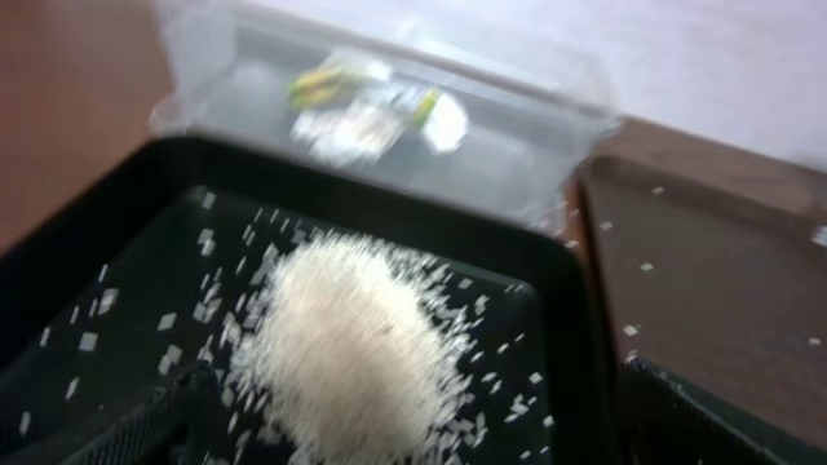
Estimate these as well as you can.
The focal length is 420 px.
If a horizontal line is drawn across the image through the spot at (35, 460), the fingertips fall above it.
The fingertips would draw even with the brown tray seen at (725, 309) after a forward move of 19.0 cm.
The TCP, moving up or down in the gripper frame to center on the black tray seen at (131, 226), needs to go 2.9 cm down.
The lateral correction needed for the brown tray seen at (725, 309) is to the right.
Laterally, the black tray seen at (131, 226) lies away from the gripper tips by 16.3 cm to the left.
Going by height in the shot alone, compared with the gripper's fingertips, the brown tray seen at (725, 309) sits higher.
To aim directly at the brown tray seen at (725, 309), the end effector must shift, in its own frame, down.
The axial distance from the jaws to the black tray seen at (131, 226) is 14.5 cm.
